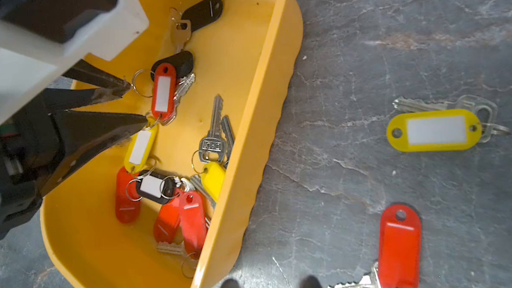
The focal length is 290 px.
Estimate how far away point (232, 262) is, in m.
0.204
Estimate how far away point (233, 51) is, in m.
0.241
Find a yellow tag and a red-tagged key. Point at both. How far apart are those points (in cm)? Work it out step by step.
Yellow tag: pixel (442, 130), depth ~ 16.7 cm
Red-tagged key: pixel (399, 245), depth ~ 16.8 cm
Gap in the image plane ~ 6.8 cm
Depth gap = 16.8 - 16.7 = 0.1 cm
Total distance = sqrt(gap in the image plane**2 + depth gap**2) = sqrt(6.8**2 + 0.1**2) = 6.8 cm
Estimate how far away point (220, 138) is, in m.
0.232
